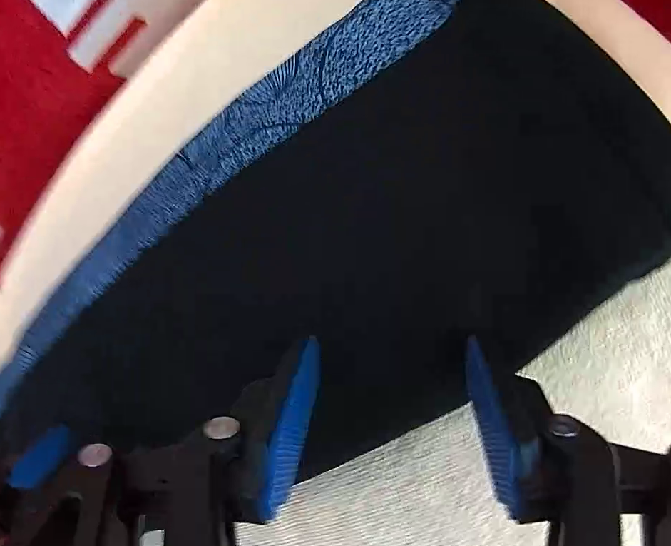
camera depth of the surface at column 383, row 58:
15.9 centimeters
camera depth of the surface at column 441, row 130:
14.7 centimeters
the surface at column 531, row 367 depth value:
13.5 centimeters
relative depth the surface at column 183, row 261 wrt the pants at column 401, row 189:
5.2 centimeters
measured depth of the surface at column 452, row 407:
14.4 centimeters
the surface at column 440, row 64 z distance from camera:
14.7 centimeters
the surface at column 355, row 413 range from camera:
15.9 centimeters
